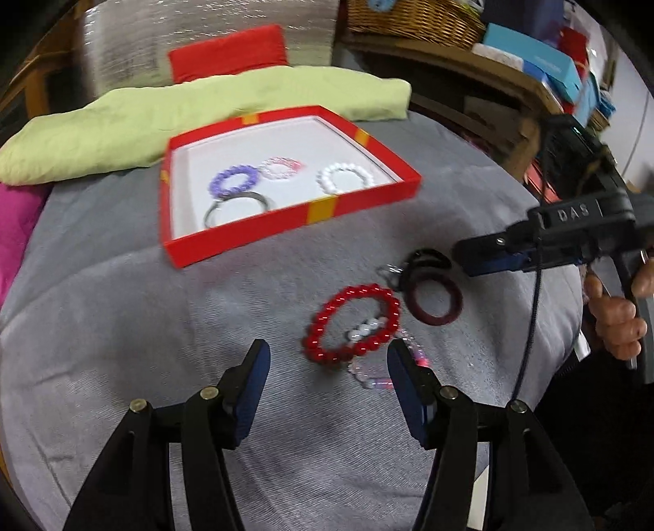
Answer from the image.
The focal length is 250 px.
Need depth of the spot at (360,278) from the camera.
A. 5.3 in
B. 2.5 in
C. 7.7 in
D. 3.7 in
C
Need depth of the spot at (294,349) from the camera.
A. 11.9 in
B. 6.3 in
B
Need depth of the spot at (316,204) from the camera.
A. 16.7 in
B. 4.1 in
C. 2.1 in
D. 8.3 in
D
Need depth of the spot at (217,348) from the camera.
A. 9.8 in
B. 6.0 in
B
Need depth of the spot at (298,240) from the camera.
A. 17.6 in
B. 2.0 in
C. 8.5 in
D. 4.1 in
C
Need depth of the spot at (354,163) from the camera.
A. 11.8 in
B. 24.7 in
A
